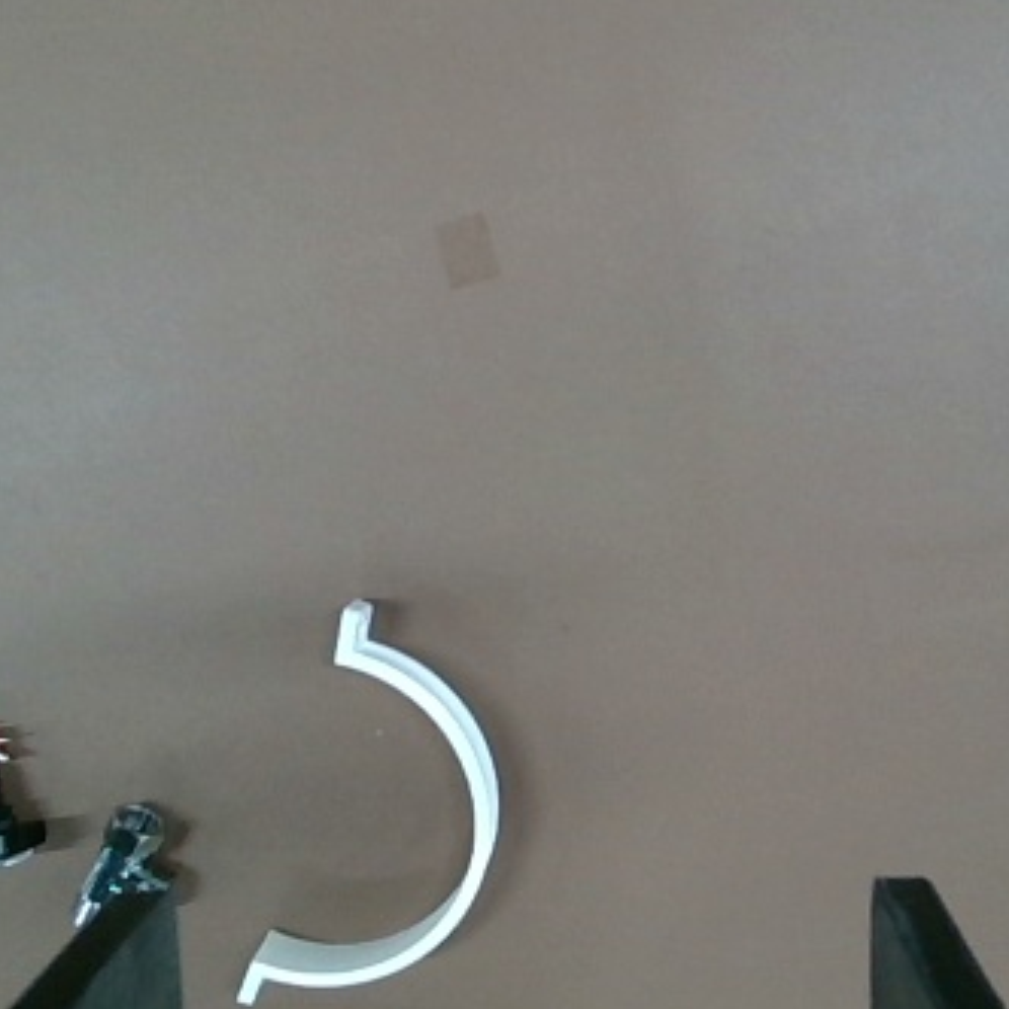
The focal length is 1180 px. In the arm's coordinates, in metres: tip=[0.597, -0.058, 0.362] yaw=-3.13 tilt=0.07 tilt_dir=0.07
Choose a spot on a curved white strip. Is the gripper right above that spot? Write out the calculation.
Curved white strip: pixel (287, 961)
Where the gripper would land: (639, 527)
Gap right in the image ~ -0.165 m
Gap up in the image ~ -0.198 m
Image right, in the arm's axes = (cos(yaw), sin(yaw)) = (cos(-3.13), sin(-3.13)) = (-1.000, -0.012)
Image up, in the arm's axes = (-sin(yaw), cos(yaw)) = (0.012, -1.000)
Move = gap right * image right + gap up * image up = -0.165 * (-1.000, -0.012) + (-0.198) * (0.012, -1.000) = (0.163, 0.200) m
Goal = tip + move = (0.597, -0.058) + (0.163, 0.200) = (0.760, 0.142) m
Length of the move = sqrt(0.163**2 + 0.200**2) = 0.258 m
Lined up (within 0.02 m)? 0.258 >= 0.02, so no
